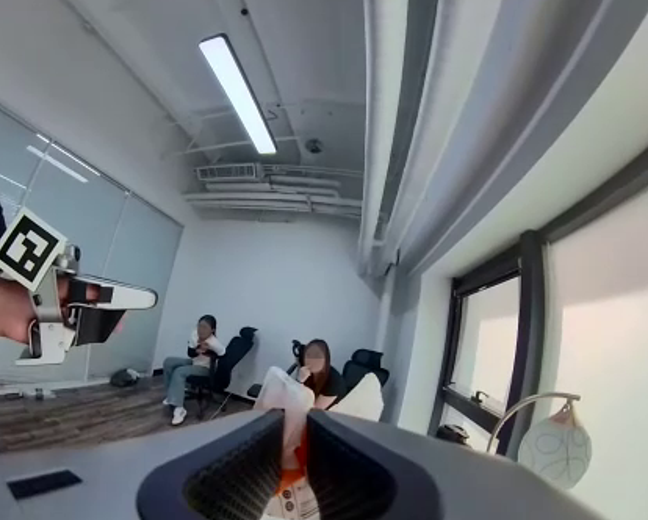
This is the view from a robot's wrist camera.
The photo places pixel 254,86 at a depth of 2.14 meters.
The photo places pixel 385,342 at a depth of 2.30 meters.
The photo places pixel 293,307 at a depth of 2.97 meters.
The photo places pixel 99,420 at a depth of 1.24 meters.
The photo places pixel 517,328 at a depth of 0.98 meters.
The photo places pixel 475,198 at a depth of 1.08 meters.
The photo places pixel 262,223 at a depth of 3.39 meters.
